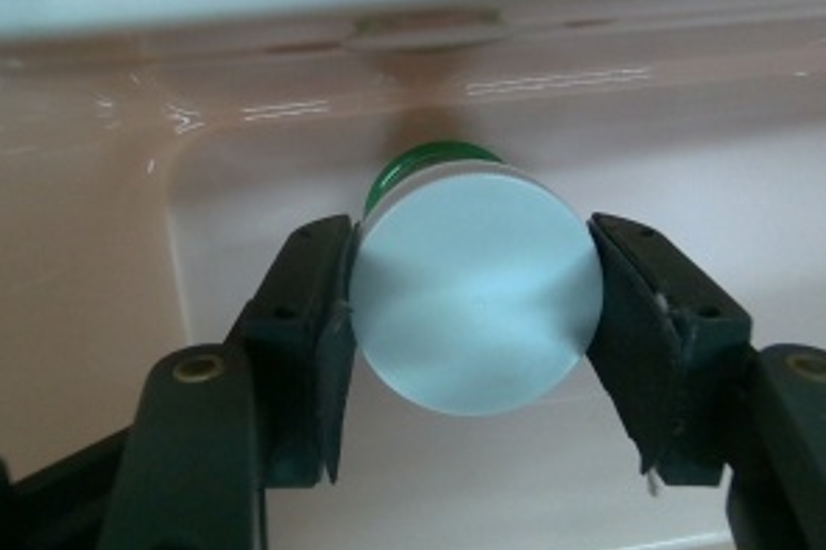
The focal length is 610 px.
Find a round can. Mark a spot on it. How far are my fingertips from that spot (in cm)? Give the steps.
Where the fingertips would meet: pixel (464, 266), depth ≈ 11.4 cm
Round can: pixel (478, 291), depth ≈ 9.3 cm
Forward = object depth − fingertip depth = 9.3 − 11.4 = -2.1 cm
Right of the fingertips ≈ 0.0 cm
Down from the fingertips ≈ 0.3 cm
Straight-line distance = √(forward² + right² + down²) = √((-2.1)² + 0.0² + 0.3²) = 2.1 cm
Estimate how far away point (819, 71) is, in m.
0.17
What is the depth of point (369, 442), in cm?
17.6
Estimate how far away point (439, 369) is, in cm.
9.5
